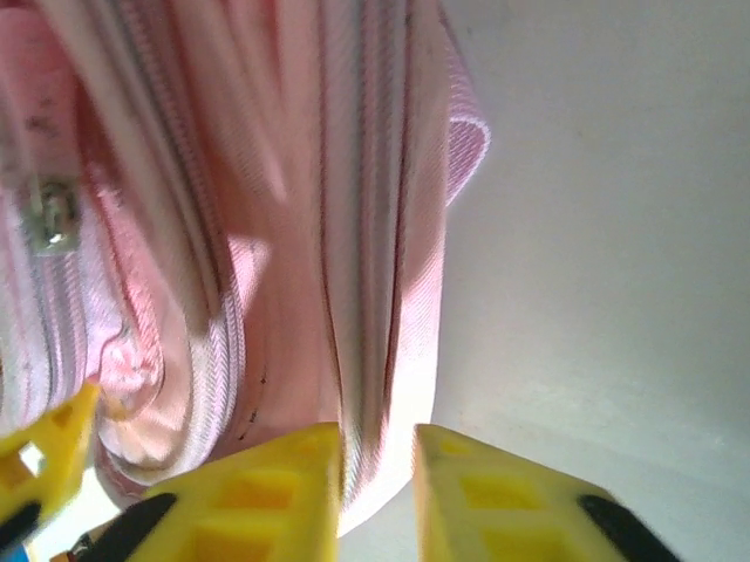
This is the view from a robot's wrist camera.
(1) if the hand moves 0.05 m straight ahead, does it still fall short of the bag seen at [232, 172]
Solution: nope
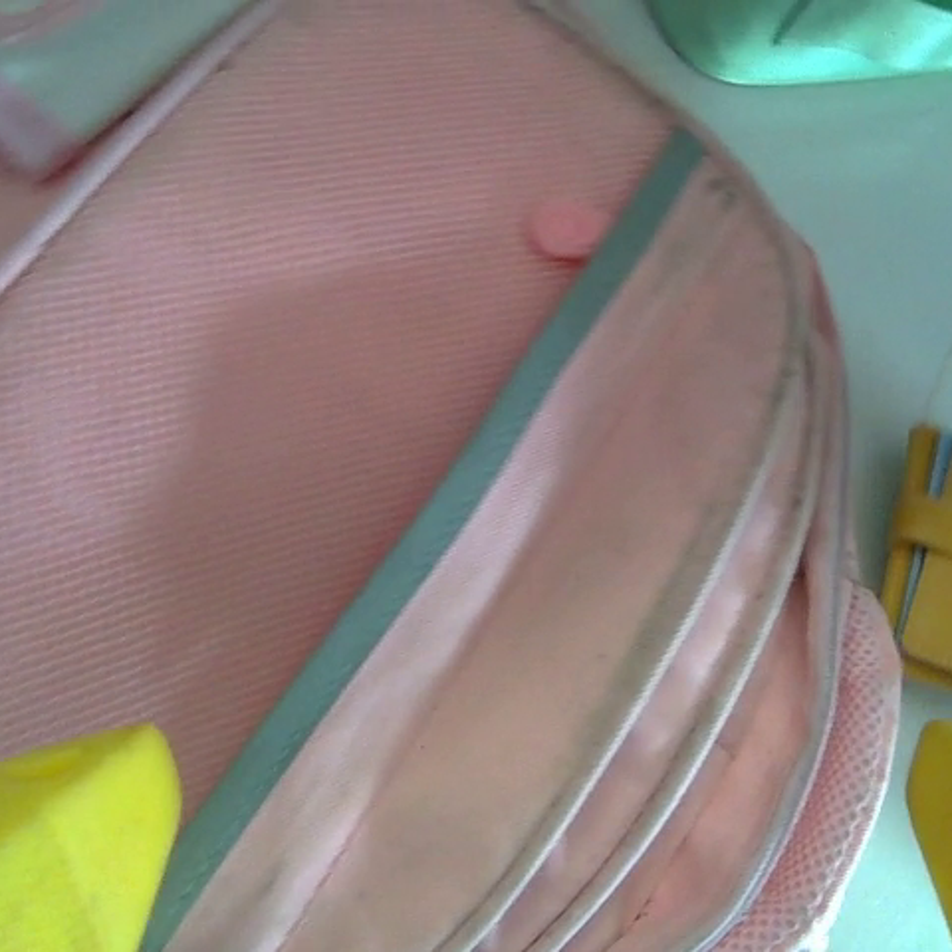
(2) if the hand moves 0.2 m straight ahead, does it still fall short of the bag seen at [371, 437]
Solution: nope
